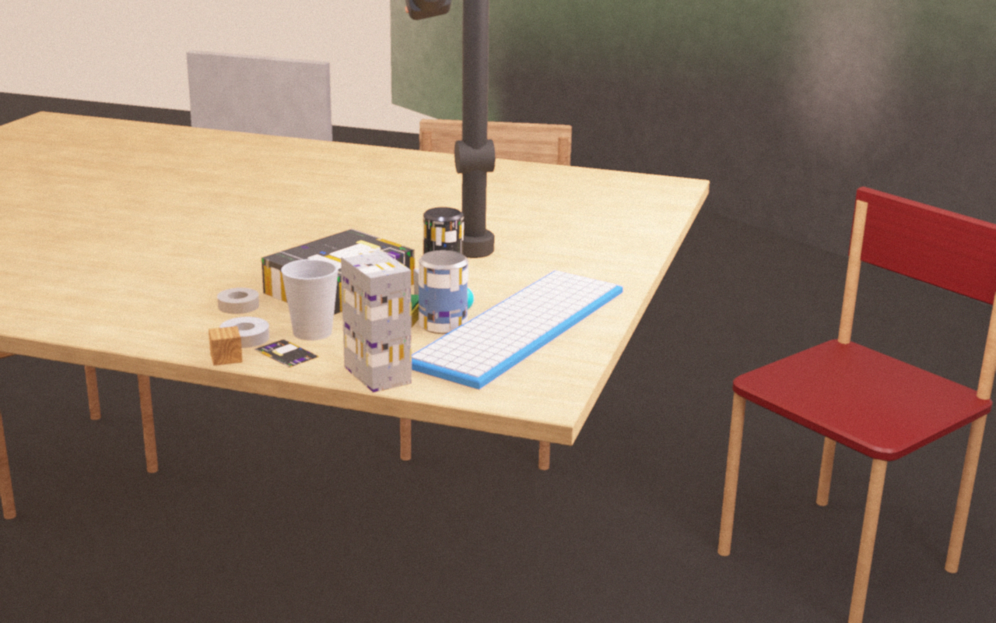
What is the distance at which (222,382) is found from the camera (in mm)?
1773

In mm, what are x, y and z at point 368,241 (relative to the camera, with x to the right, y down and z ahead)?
(-215, -115, 2084)

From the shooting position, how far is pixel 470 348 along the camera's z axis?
1.806m

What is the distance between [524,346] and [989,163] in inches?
124.81

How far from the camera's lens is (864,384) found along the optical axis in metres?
2.875

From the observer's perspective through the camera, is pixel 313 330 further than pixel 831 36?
No

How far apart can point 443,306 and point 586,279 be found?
304 mm

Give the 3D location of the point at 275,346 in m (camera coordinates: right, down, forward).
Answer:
(-0.325, 0.051, 1.840)

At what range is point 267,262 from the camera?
1.999 m

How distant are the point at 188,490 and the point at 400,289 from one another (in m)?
1.808

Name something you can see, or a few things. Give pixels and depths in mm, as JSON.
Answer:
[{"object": "cup", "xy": [310, 297], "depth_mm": 1826}, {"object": "box", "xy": [377, 320], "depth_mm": 1669}]

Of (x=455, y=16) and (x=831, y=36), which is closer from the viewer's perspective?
(x=831, y=36)

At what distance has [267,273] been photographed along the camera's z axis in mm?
2008

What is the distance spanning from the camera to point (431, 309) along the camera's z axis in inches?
73.93

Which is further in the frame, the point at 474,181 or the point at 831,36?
the point at 831,36

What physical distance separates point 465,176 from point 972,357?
8.499 ft

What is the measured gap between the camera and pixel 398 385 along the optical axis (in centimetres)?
172.2

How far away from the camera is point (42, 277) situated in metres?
2.077
